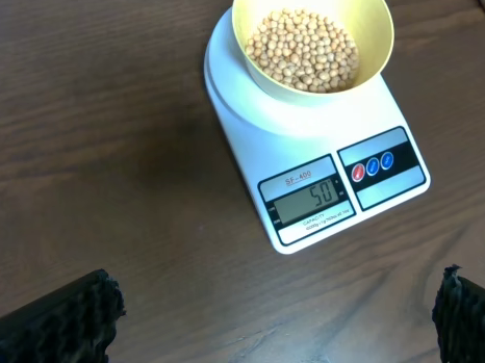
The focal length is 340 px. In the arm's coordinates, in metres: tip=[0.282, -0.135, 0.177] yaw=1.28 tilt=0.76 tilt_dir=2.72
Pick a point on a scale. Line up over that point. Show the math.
Scale: pixel (330, 159)
Going straight down, the gripper lands at: (249, 285)
Offset right in the image ≈ 0.063 m
Offset up in the image ≈ 0.100 m
Image right, in the arm's axes = (cos(yaw), sin(yaw)) = (cos(1.28), sin(1.28)) = (0.287, 0.958)
Image up, in the arm's axes = (-sin(yaw), cos(yaw)) = (-0.958, 0.287)
Move = offset right * image right + offset up * image up = 0.063 * (0.287, 0.958) + 0.100 * (-0.958, 0.287) = (-0.078, 0.089) m
New position = tip + move = (0.282, -0.135) + (-0.078, 0.089) = (0.204, -0.046) m
Distance to move = sqrt((-0.078)^2 + 0.089^2) = 0.118 m
Lined up to begin with (within 0.02 m)? 0.118 >= 0.02, so no
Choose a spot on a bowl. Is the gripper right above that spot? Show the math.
Bowl: pixel (355, 7)
Going straight down, the gripper lands at: (249, 285)
Offset right in the image ≈ 0.075 m
Offset up in the image ≈ 0.216 m
Image right, in the arm's axes = (cos(yaw), sin(yaw)) = (cos(1.28), sin(1.28)) = (0.287, 0.958)
Image up, in the arm's axes = (-sin(yaw), cos(yaw)) = (-0.958, 0.287)
Move = offset right * image right + offset up * image up = 0.075 * (0.287, 0.958) + 0.216 * (-0.958, 0.287) = (-0.185, 0.134) m
New position = tip + move = (0.282, -0.135) + (-0.185, 0.134) = (0.097, -0.001) m
Distance to move = sqrt((-0.185)^2 + 0.134^2) = 0.228 m
Lined up (within 0.02 m)? 0.228 >= 0.02, so no
